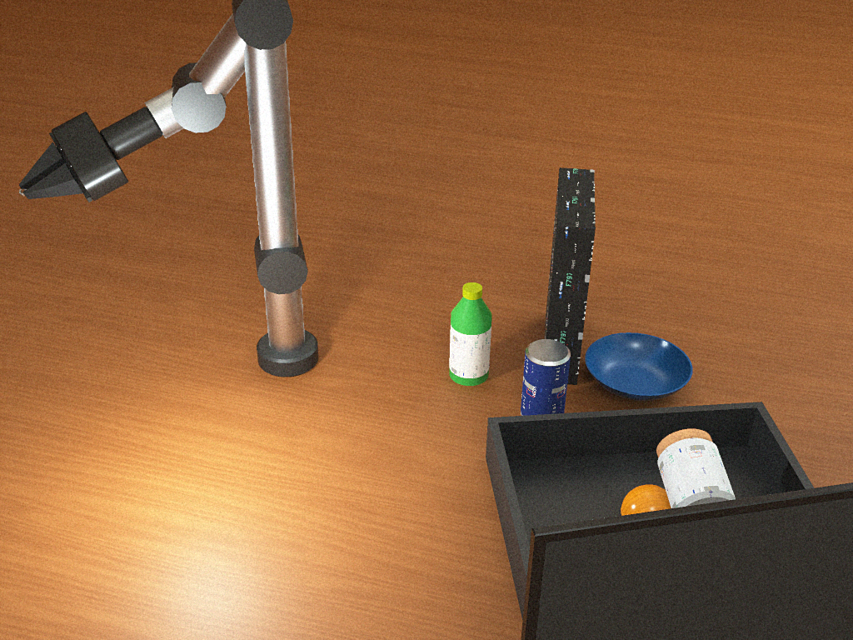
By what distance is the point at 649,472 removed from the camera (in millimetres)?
1440

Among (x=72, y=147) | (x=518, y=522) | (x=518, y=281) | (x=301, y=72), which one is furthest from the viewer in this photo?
(x=301, y=72)

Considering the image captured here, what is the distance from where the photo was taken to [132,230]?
201.6 cm

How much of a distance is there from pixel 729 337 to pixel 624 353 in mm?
206

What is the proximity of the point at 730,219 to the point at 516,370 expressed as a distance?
0.71 m

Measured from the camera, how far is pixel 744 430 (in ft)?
4.83

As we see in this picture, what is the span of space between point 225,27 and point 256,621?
0.77 m

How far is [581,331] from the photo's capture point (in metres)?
1.55

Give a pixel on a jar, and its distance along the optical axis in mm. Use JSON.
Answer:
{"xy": [692, 469], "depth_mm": 1261}

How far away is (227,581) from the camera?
1.27 m

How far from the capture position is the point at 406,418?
1538mm

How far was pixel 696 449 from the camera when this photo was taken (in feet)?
4.20

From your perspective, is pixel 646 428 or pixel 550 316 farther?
pixel 550 316

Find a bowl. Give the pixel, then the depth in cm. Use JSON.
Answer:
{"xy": [638, 366], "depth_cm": 164.9}

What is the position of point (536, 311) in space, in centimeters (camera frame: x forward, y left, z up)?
(178.9, -19.4, 1.5)

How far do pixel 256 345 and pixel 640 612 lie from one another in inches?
38.07

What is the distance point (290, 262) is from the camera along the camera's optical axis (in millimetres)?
1512

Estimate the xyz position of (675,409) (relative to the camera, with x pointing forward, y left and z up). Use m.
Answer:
(1.444, -0.356, -0.128)

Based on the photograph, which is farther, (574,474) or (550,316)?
(550,316)
